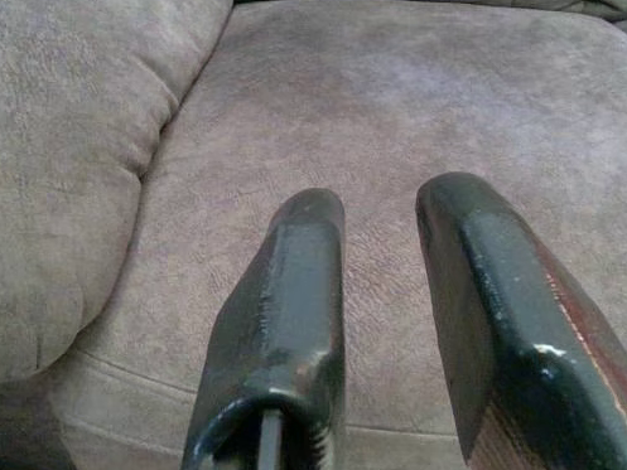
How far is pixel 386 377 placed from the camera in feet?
0.935

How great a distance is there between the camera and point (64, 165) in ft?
0.852

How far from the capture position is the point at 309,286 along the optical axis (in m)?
0.064

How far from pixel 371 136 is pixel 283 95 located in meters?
0.086

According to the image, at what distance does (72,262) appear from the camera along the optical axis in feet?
0.820

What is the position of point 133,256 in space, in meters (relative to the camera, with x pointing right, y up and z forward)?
(-0.107, -0.013, 0.305)

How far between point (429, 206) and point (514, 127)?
0.325m

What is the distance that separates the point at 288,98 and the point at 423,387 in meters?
0.238

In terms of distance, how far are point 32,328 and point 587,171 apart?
34.9 centimetres

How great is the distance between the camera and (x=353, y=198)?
32.9 cm

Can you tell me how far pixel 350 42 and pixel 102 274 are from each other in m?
0.323

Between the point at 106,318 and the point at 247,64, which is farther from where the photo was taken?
the point at 247,64

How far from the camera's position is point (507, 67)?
44.7cm

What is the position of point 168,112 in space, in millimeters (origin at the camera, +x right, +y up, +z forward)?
(-108, 92, 380)

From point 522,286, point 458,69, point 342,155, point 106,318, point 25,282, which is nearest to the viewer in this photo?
point 522,286

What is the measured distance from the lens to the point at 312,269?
66 millimetres

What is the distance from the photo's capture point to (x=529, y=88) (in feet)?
1.377

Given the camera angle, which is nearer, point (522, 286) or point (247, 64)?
point (522, 286)

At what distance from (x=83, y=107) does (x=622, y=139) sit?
0.372 m

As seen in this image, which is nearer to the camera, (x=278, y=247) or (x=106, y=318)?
(x=278, y=247)

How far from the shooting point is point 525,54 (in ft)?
1.545

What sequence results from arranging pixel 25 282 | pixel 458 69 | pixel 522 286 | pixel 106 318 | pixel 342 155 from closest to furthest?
pixel 522 286 < pixel 25 282 < pixel 106 318 < pixel 342 155 < pixel 458 69

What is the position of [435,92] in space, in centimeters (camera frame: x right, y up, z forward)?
(9.7, 11.4, 40.6)
